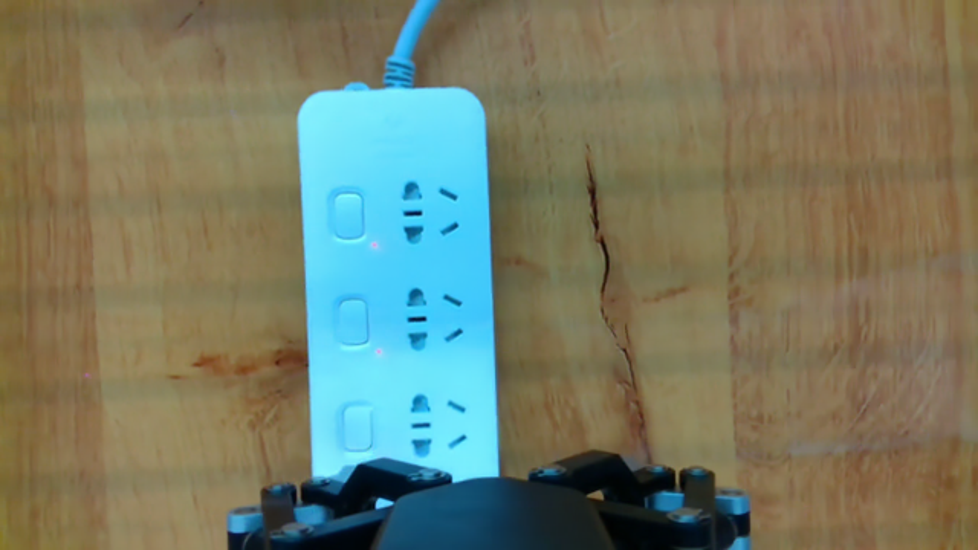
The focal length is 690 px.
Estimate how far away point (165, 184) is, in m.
0.30
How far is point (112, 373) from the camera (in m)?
0.30
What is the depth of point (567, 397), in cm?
30.5
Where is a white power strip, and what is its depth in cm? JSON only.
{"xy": [391, 142], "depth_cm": 27.1}
